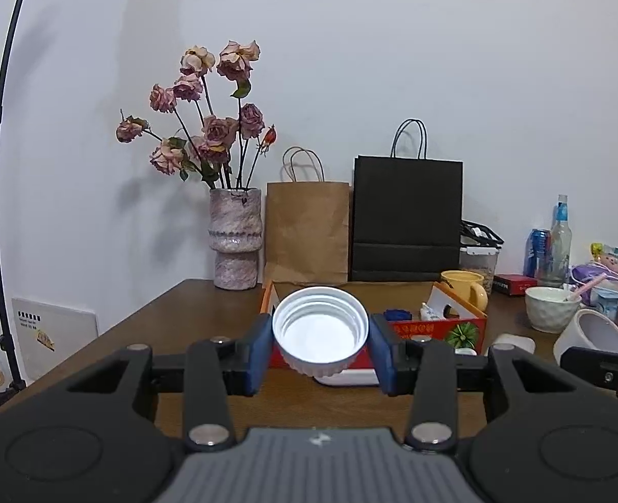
In camera coordinates, the white jar lid at (320, 331) has a depth of 0.153 m.
The camera is separated from pixel (50, 202) by 1.025 m.
The distance from the camera to pixel (490, 480) is 0.046 m.
Pixel (456, 106) is at a depth of 0.898 m.
In the depth comparison of pixel (33, 277) and pixel (320, 388), the closer one is pixel (320, 388).
Measured point to point, the white jar lid at (320, 331) and pixel (50, 202) are 1.228 m apart.
Pixel (456, 106) and pixel (33, 277) sit about 1.440 m from each other.
